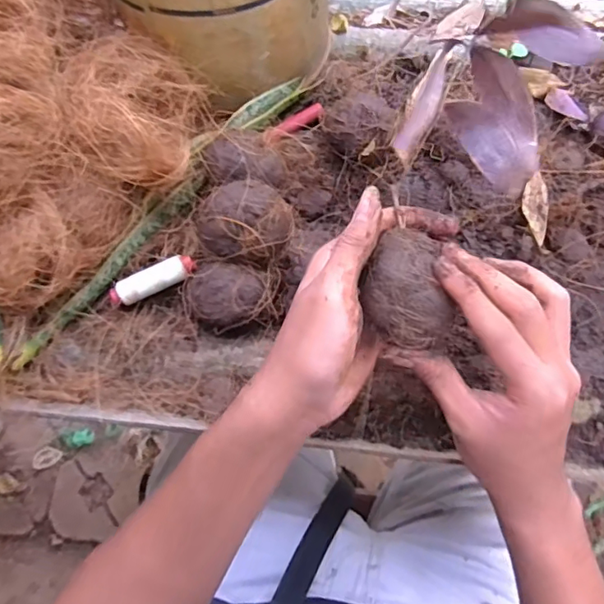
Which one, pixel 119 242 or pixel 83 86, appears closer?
pixel 83 86

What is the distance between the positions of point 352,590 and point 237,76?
16.88 inches

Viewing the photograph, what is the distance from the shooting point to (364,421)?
0.375 metres

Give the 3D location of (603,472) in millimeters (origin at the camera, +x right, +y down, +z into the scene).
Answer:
(197, 108, 358)

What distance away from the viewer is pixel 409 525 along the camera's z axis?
1.748 ft

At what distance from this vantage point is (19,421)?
1.117 m

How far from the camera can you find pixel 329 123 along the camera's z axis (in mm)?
389

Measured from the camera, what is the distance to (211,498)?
301mm

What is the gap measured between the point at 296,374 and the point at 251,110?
250mm

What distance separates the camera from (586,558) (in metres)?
0.305

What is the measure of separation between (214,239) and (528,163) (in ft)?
0.667

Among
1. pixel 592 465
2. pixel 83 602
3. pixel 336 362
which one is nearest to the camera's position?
pixel 336 362

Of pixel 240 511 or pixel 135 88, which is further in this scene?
pixel 135 88

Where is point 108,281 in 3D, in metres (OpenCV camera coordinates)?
(-0.139, -0.018, 0.399)

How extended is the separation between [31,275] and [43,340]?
0.054 meters

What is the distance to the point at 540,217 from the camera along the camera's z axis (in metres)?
0.391

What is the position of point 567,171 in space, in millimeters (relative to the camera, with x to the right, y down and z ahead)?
(213, -106, 406)

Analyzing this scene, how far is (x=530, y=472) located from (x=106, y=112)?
12.76 inches

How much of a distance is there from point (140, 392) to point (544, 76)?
1.322ft

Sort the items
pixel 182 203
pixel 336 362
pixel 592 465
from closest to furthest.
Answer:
pixel 336 362
pixel 592 465
pixel 182 203

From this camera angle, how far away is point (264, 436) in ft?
0.953

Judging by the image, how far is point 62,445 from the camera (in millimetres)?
1075

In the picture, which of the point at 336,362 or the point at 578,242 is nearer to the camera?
the point at 336,362
